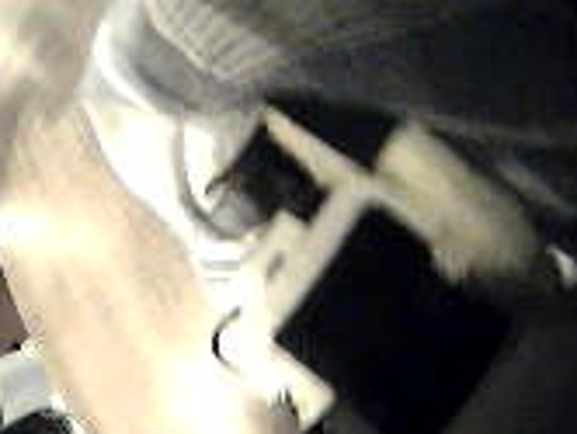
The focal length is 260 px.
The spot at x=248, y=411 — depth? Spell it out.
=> Fifteen centimetres.
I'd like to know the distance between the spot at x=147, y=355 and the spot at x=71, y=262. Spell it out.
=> Eleven centimetres.
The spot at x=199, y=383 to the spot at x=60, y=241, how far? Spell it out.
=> Eighteen centimetres.
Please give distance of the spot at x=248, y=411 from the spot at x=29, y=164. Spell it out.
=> Thirty-one centimetres.
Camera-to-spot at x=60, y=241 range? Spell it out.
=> Seventeen centimetres.
